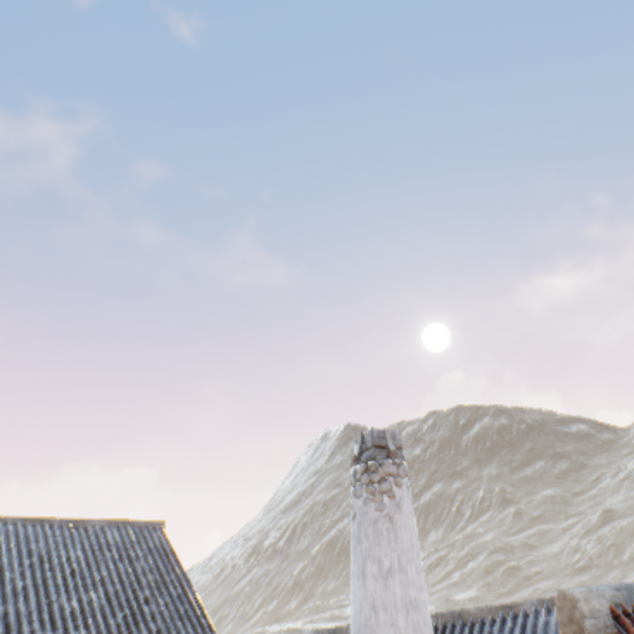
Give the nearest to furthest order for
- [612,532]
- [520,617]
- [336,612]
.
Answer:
[520,617]
[612,532]
[336,612]

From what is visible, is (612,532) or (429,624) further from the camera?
(612,532)

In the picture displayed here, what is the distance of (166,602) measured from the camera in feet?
43.8

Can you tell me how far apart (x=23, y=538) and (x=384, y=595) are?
404 inches

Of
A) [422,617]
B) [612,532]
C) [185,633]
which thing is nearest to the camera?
[422,617]

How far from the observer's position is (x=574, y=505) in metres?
77.9

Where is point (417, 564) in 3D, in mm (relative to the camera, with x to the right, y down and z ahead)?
(1240, 2778, 6678)

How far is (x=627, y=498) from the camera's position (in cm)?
6934

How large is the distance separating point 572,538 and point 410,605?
228 feet

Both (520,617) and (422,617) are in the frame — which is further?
(520,617)

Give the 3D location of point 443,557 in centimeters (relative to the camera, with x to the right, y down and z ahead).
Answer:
(1786, 3150, 7718)

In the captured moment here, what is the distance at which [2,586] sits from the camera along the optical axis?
40.1ft

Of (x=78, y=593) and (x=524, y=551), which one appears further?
(x=524, y=551)

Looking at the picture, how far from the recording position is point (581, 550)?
60478 millimetres

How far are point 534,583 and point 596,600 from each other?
204 feet

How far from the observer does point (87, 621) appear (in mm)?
12099

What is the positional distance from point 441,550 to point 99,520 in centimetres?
7401

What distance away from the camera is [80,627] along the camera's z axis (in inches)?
466

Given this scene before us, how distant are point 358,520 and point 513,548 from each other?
70631mm

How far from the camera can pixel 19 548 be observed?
1340 cm

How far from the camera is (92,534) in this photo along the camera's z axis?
584 inches

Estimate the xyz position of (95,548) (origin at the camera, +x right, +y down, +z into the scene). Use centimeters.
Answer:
(-474, 507, 1427)

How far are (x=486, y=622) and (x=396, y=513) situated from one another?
324 centimetres
